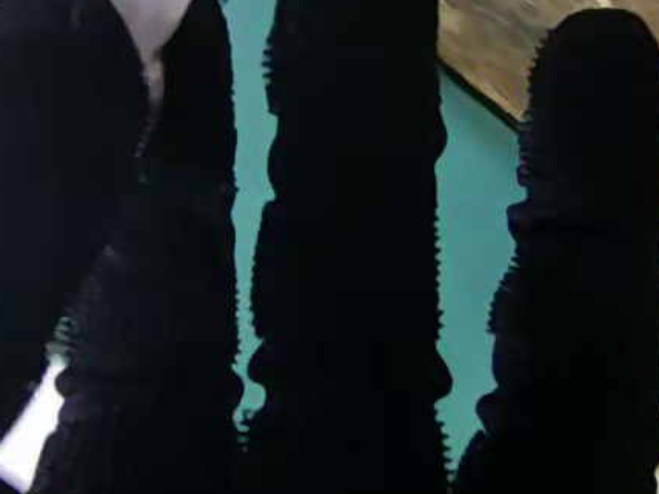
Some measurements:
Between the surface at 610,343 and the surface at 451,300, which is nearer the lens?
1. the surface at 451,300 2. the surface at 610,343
2
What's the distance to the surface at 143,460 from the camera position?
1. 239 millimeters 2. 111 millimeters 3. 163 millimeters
2
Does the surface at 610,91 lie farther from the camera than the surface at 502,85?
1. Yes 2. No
2
